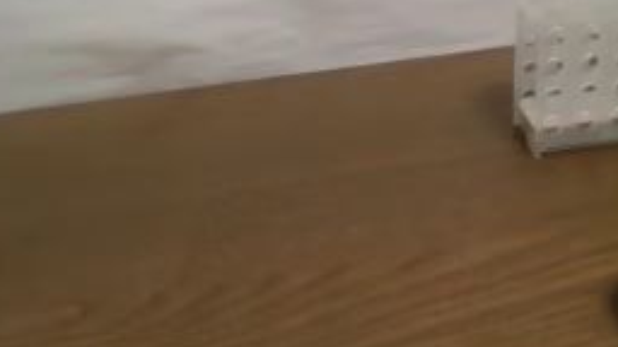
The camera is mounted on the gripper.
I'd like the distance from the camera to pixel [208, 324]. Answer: The camera is 39.0 cm from pixel [208, 324].
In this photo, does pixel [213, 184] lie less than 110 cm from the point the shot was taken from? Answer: yes
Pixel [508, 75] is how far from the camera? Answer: It's roughly 59.8 cm from the lens.
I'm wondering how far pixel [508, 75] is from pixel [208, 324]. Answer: ~32.7 cm
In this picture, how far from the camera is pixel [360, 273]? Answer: Somewhere near 41.1 cm.
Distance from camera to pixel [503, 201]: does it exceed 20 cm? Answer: yes
